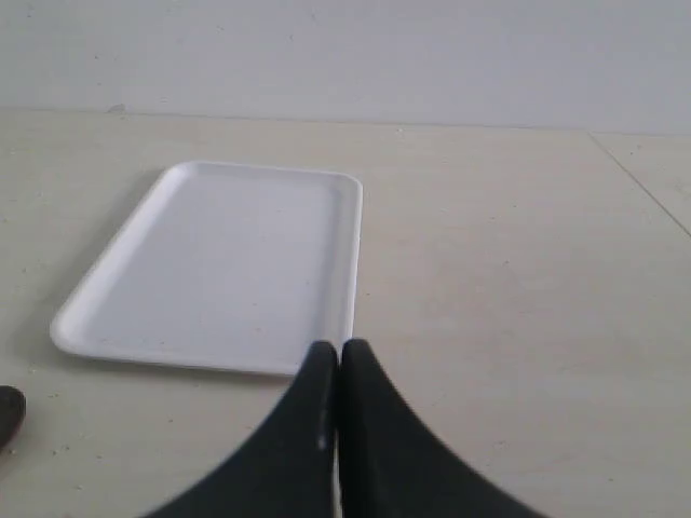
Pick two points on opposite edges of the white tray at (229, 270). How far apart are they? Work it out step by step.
True size ≈ 19.4 cm
Opposite edges: (102, 256), (355, 277)
Size in the image = √((355 − 102)² + (277 − 256)²) = 254 px
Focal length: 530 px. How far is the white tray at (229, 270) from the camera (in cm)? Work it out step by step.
Distance = focal length × true size / size in the image = 530 × 19.4 / 254 = 40.5 cm
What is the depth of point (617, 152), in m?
0.644
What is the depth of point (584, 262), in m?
0.455
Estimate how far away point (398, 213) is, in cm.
50.1
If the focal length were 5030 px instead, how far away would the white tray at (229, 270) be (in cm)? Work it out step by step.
Distance = focal length × true size / size in the image = 5030 × 19.4 / 254 = 384.2 cm
